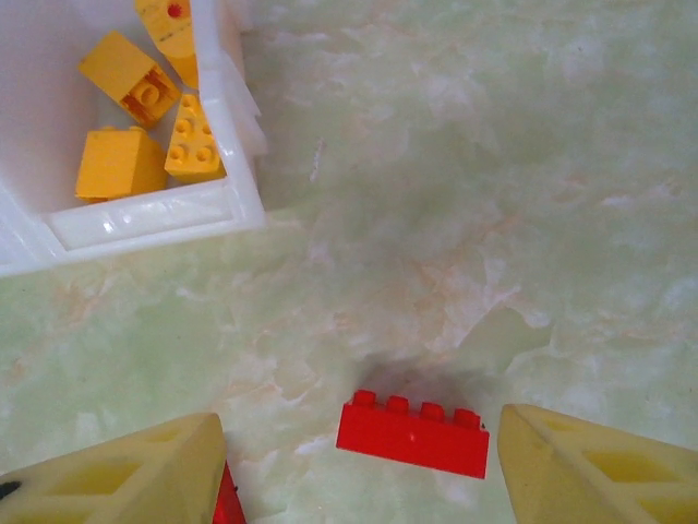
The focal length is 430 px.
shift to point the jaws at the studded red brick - 2 cm right and 7 cm down
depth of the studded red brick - 18 cm
